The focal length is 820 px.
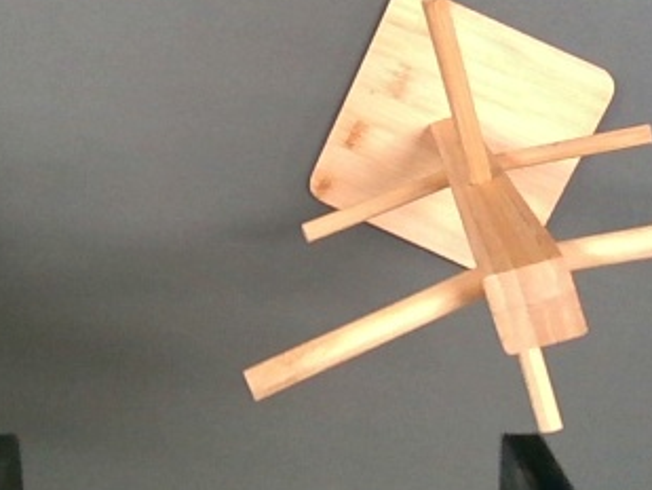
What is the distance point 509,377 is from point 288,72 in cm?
27.2

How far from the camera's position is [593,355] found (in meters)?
0.601

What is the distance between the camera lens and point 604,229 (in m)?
0.577

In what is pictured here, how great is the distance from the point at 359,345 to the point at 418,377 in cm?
36.4

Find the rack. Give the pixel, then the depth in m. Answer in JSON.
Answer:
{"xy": [484, 193], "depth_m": 0.329}

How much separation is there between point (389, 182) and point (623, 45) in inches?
7.15

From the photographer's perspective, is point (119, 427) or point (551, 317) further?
point (119, 427)

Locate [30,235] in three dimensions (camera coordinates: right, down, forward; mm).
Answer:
(-222, -7, 608)

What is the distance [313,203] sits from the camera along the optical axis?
23.09 inches

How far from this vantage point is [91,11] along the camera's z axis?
562mm

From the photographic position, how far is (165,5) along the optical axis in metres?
0.558

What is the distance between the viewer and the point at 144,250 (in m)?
0.605

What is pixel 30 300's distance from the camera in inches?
24.48

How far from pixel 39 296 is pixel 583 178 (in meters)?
0.409

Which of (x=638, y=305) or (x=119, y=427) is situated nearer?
(x=638, y=305)

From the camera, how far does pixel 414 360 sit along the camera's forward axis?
612 mm

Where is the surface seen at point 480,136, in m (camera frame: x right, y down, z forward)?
(0.063, -0.045, 0.336)

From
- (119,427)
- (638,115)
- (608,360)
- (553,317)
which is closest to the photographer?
(553,317)
